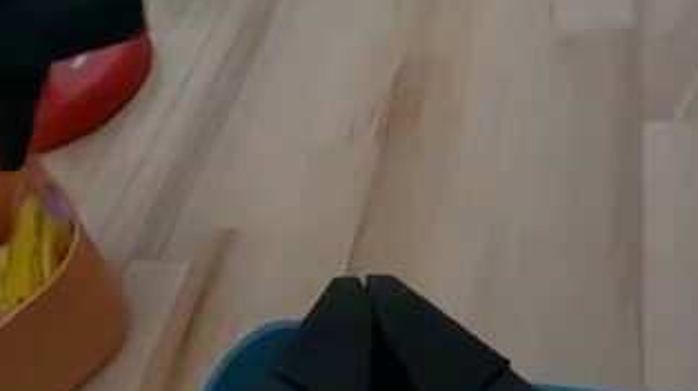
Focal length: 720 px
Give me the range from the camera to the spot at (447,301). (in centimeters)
34.9 cm
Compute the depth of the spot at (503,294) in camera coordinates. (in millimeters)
344 mm
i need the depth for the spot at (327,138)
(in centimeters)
44.1 cm
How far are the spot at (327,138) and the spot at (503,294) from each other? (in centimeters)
15.2 cm
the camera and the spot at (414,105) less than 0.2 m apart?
nope
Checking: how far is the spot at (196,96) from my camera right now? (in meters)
0.503 m
